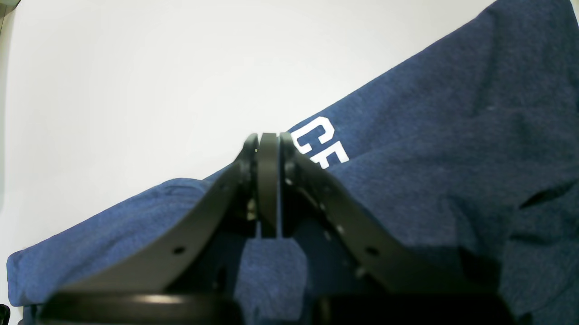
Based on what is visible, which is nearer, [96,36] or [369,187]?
[369,187]

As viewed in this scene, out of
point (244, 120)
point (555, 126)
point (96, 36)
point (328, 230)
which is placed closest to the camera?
point (328, 230)

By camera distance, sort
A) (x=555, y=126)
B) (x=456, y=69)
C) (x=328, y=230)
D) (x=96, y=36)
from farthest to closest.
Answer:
(x=96, y=36)
(x=456, y=69)
(x=555, y=126)
(x=328, y=230)

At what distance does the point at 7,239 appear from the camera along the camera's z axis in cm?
35.4

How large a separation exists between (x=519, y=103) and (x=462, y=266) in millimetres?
95

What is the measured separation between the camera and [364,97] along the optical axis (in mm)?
181

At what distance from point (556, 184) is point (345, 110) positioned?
120 mm

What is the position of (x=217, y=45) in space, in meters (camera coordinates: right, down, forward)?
(-0.072, -0.117, 0.246)

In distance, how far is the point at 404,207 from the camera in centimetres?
14.4

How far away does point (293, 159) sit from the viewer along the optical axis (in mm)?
96

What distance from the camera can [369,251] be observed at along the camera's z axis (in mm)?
59

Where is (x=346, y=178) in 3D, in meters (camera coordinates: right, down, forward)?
(0.036, 0.010, 0.156)

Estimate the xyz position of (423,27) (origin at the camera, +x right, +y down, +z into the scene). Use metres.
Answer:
(0.095, -0.096, 0.174)

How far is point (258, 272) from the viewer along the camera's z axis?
18.5 centimetres

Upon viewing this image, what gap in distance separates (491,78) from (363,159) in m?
0.087

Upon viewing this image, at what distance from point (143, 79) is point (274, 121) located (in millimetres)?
181

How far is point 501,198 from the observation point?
0.403ft

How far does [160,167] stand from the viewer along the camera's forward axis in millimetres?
253

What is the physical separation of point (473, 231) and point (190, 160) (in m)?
0.225

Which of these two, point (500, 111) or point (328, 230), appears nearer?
point (328, 230)

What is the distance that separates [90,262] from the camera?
25.1 cm

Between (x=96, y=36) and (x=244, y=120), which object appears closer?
(x=244, y=120)

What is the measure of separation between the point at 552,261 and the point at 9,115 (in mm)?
674
